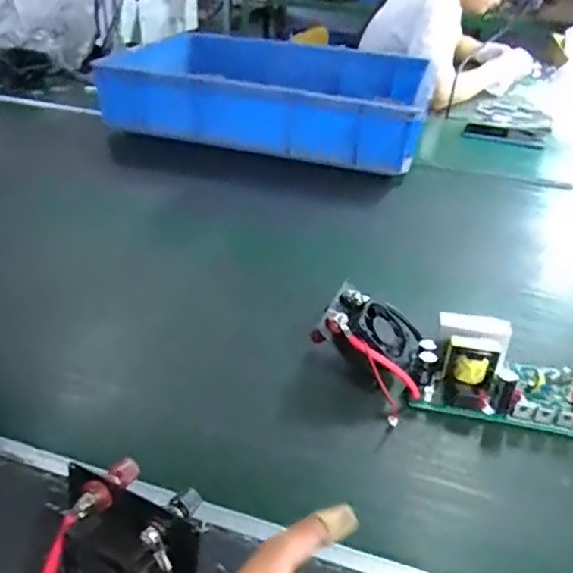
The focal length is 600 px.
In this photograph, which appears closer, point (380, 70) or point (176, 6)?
point (380, 70)

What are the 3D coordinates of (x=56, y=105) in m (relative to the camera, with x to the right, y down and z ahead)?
(-0.523, -0.411, 1.353)

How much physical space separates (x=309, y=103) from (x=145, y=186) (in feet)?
0.96

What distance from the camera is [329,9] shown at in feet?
8.50

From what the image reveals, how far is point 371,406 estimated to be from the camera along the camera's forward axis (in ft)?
1.88

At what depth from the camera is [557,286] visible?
4.564ft

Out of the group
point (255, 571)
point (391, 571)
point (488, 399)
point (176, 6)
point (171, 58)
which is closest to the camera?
point (255, 571)

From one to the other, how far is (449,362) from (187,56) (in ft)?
2.93

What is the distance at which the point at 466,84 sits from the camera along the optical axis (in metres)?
1.36

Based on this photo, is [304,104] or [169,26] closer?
[304,104]

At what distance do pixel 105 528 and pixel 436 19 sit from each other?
4.266 ft

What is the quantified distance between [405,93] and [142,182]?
61.1cm

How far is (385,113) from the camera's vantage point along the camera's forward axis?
3.016 ft

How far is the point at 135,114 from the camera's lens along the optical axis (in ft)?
3.49

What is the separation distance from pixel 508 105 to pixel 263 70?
56.5 cm

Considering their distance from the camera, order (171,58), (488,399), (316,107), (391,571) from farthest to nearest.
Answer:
1. (171,58)
2. (316,107)
3. (488,399)
4. (391,571)

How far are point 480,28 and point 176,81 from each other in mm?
872

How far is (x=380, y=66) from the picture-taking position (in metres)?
1.22

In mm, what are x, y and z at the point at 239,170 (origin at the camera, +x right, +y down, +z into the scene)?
(-88, -215, 1101)

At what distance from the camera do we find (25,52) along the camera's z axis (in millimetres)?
1377

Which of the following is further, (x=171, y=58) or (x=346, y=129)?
(x=171, y=58)

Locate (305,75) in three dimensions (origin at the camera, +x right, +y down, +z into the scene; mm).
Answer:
(41, -443, 1249)

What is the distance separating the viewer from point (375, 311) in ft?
1.97
